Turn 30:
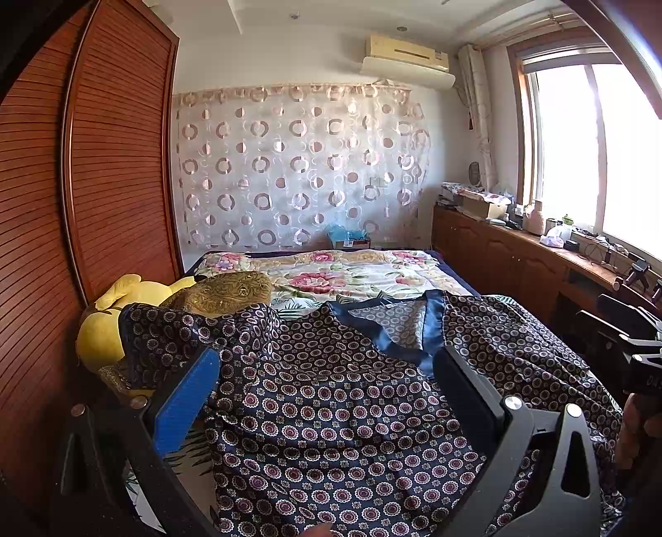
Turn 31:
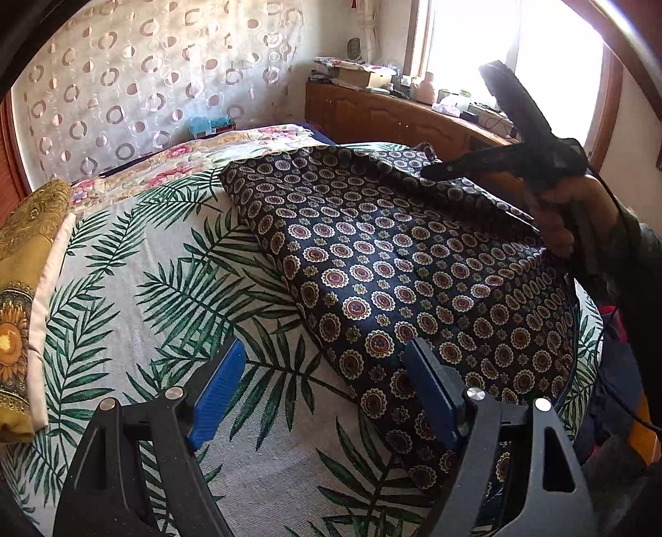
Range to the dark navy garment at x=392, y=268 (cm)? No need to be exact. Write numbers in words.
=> seventeen centimetres
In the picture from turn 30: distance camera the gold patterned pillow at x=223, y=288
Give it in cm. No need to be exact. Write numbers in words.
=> forty centimetres
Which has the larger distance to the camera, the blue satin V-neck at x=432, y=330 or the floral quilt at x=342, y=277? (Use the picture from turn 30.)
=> the floral quilt
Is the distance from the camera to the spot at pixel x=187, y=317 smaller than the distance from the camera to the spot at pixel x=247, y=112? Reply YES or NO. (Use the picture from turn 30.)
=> YES
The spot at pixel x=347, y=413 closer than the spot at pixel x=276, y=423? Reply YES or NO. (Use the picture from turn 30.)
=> NO
